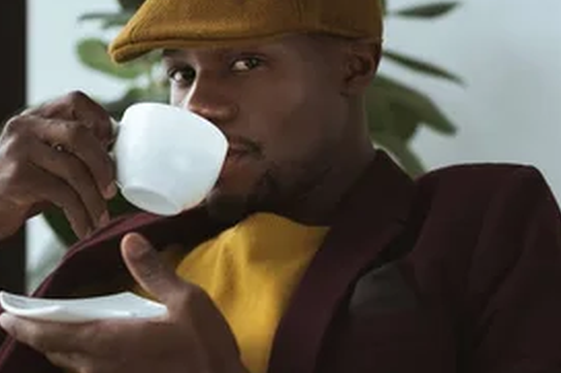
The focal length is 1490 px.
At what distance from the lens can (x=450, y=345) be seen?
4.04ft

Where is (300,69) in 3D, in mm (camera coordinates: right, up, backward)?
(18, 106, -1345)

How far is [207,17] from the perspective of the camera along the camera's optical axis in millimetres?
1288

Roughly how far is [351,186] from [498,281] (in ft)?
0.67

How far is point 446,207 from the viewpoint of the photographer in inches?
51.2

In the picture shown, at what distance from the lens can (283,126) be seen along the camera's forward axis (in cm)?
135

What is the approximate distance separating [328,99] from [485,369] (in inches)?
12.0

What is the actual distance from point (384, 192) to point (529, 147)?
1447mm

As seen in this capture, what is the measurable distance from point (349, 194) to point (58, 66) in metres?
1.85

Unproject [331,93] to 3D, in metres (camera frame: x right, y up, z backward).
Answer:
(0.05, 0.09, -1.38)

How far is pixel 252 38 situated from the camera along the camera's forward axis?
1.28 meters

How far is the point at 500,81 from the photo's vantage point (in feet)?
9.11

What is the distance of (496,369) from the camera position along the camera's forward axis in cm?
121

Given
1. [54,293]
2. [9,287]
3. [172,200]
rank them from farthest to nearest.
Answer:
[9,287] > [54,293] > [172,200]

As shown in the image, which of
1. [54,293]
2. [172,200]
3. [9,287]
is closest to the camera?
[172,200]

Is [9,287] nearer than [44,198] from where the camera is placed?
No

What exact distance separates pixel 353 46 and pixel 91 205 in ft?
0.95

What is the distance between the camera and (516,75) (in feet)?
9.05

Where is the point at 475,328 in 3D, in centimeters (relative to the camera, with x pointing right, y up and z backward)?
(16, -12, -124)

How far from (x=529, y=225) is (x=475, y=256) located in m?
0.05

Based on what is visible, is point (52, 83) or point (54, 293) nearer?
point (54, 293)

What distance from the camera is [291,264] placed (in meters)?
1.32

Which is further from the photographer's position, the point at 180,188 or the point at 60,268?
the point at 60,268
